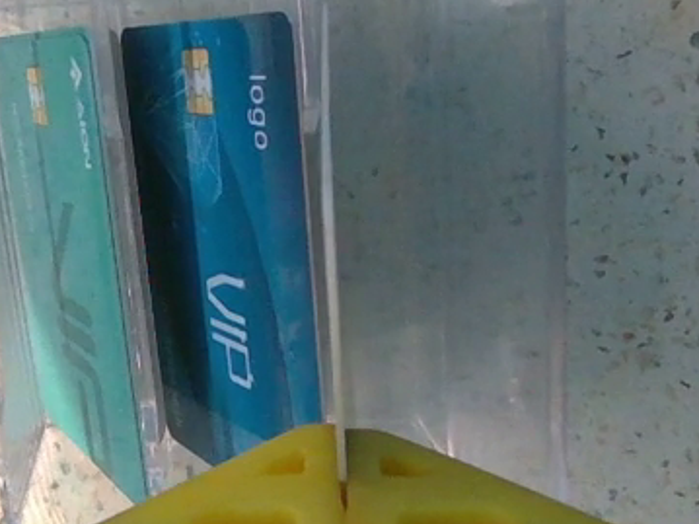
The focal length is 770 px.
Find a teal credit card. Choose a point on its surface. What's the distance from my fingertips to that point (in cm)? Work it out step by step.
Where the fingertips would meet: pixel (347, 466), depth ≈ 9.3 cm
Teal credit card: pixel (41, 69), depth ≈ 13.8 cm
Forward = object depth - fingertip depth = 13.8 - 9.3 = 4.5 cm
Right of the fingertips ≈ -5.5 cm
Down from the fingertips ≈ -5.5 cm
Total distance = sqrt(forward^2 + right^2 + down^2) = sqrt(4.5^2 + (-5.5)^2 + (-5.5)^2) = 9.0 cm
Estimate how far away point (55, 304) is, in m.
0.15
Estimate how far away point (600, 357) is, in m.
0.17
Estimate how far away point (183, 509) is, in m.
0.07
